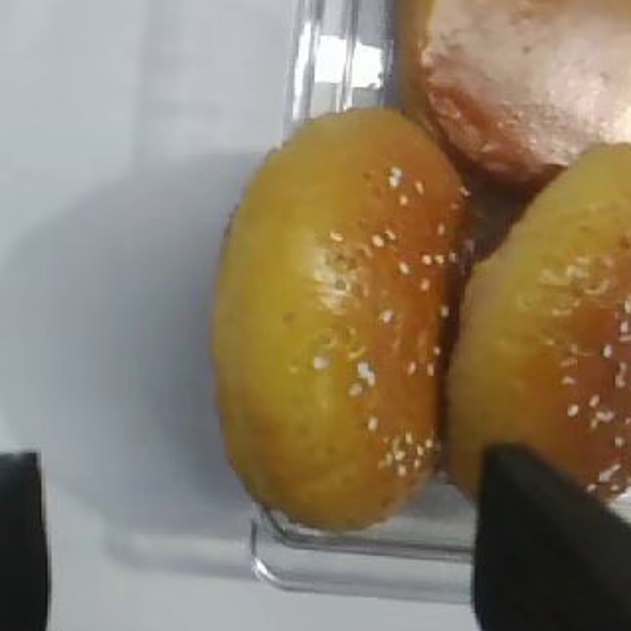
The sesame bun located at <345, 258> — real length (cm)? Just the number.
8.6
